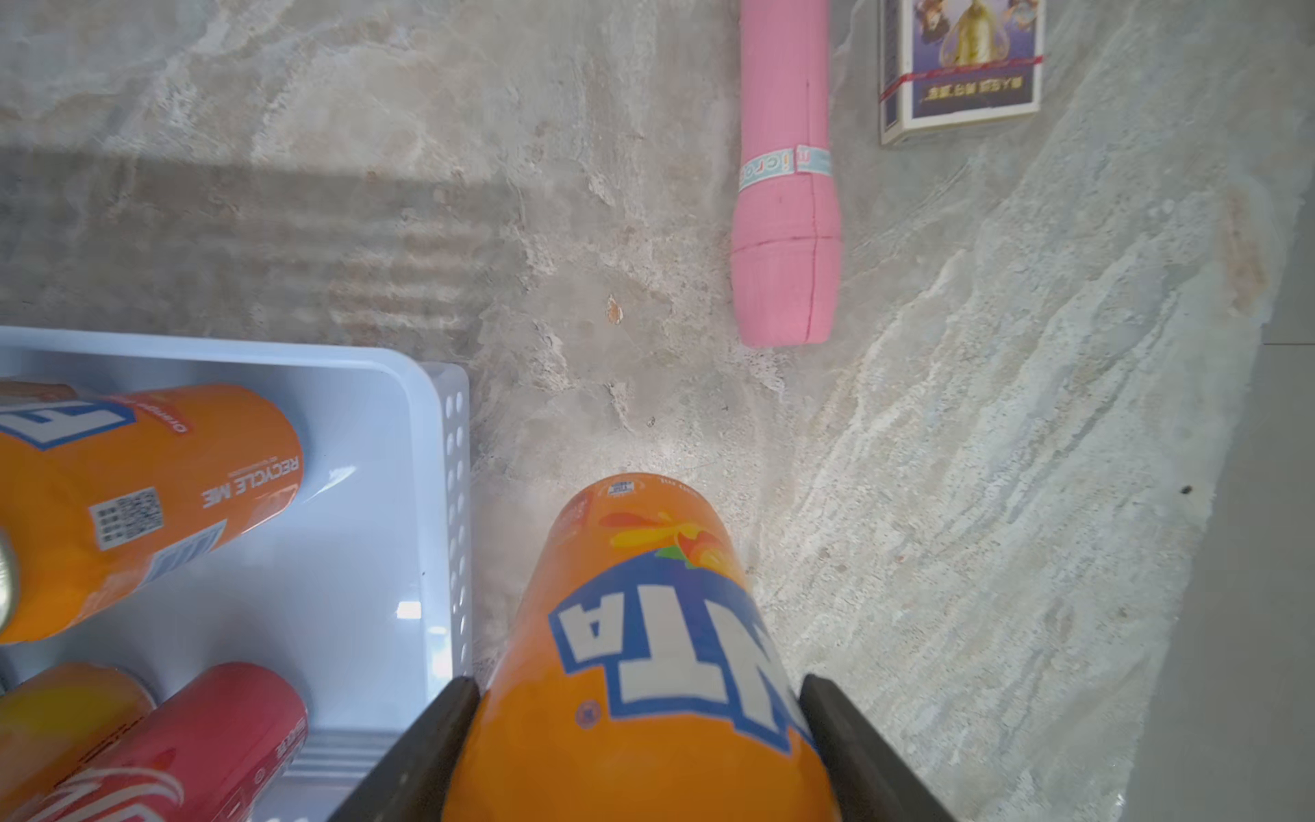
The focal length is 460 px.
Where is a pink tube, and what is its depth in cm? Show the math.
Pixel: (787, 246)
Edge pixels: (741, 173), (830, 173)
Apparent size = 830 - 741 = 89 px
True size ≈ 3.4 cm
Depth = focal length × true size / apparent size = 460 × 3.4 / 89 = 17.6 cm
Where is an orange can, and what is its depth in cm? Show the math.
Pixel: (134, 477)
Edge pixels: (134, 393), (154, 579)
Apparent size = √((154 - 134)² + (579 - 393)²) = 187 px
True size ≈ 6.4 cm
Depth = focal length × true size / apparent size = 460 × 6.4 / 187 = 15.7 cm
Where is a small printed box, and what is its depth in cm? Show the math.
Pixel: (961, 49)
Edge pixels: (881, 72), (1041, 72)
Apparent size = 1041 - 881 = 160 px
True size ≈ 6.6 cm
Depth = focal length × true size / apparent size = 460 × 6.6 / 160 = 19.0 cm
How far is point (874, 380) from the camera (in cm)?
23.6
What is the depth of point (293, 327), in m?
0.222
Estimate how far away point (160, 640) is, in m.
0.248
